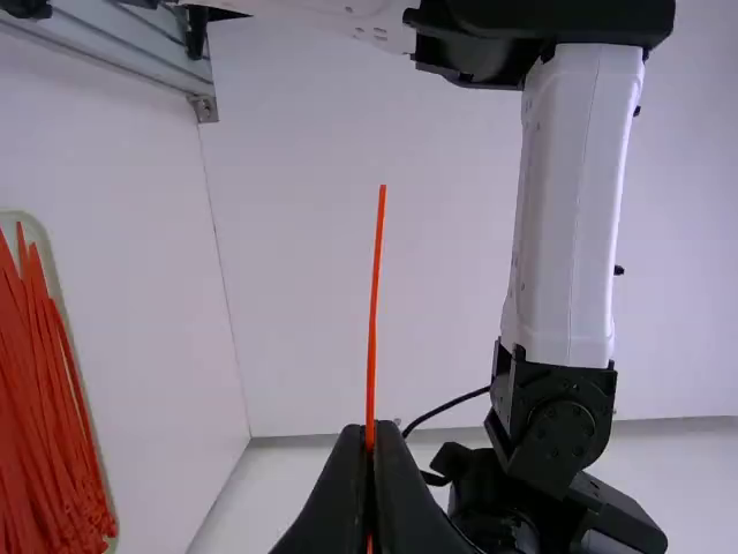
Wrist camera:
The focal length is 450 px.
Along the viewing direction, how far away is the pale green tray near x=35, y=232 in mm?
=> 417 mm.
